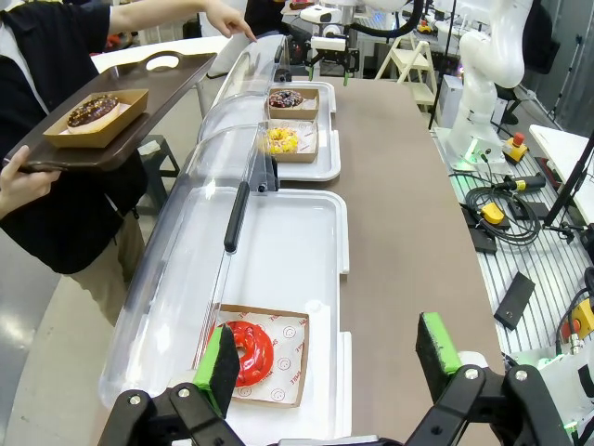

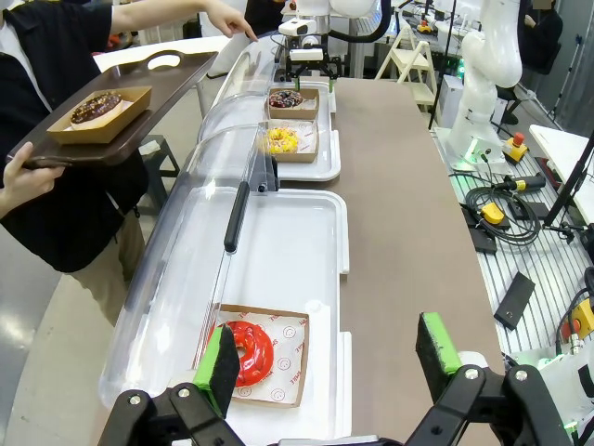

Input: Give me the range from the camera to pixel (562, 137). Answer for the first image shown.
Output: 992 millimetres
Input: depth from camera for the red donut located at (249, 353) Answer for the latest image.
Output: 408 millimetres
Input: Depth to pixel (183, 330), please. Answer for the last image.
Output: 287 millimetres
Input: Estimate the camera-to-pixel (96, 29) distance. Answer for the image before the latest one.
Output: 542 millimetres
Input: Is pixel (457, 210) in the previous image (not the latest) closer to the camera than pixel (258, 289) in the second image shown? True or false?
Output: False
